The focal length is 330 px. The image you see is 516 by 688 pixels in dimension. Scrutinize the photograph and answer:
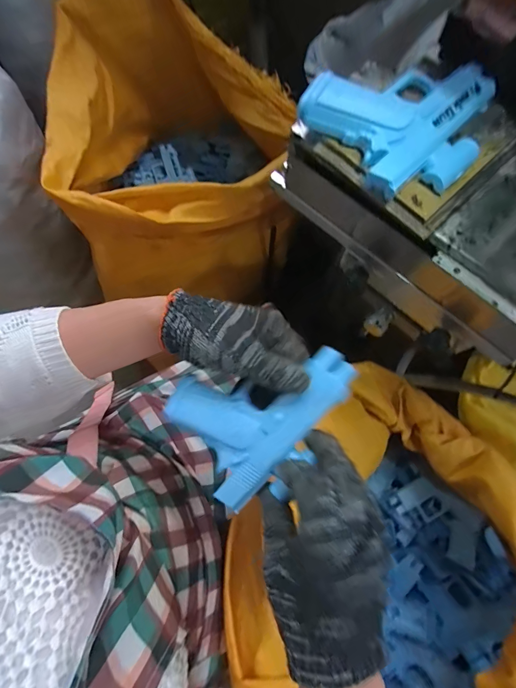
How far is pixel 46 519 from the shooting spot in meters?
0.228

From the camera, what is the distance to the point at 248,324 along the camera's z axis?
247mm

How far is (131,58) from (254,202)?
1.572ft

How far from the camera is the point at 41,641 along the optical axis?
18.0cm

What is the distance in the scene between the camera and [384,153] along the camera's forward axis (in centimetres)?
23.6

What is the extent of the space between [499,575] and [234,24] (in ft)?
4.760

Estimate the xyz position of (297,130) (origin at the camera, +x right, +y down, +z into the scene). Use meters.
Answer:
(0.033, -0.181, 0.280)

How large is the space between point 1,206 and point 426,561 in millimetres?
1023

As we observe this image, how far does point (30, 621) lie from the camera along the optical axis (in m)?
0.183

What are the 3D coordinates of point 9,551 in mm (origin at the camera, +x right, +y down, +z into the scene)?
(-147, 123, 196)

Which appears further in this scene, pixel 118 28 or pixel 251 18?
pixel 251 18

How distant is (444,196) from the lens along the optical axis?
9.67 inches

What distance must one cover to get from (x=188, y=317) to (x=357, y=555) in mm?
185

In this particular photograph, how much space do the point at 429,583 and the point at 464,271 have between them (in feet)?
1.790

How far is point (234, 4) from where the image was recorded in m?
0.925

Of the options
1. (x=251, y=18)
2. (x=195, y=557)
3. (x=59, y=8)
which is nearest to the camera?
(x=195, y=557)

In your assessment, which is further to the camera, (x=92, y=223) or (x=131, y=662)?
(x=92, y=223)

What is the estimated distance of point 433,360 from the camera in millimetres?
571

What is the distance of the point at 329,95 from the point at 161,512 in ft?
1.318

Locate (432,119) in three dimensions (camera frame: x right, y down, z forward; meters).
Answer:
(0.129, -0.167, 0.244)

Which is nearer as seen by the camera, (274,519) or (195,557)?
(274,519)

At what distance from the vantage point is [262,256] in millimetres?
669

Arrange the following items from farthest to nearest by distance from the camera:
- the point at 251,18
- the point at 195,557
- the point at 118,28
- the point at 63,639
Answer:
the point at 251,18 > the point at 118,28 > the point at 195,557 > the point at 63,639
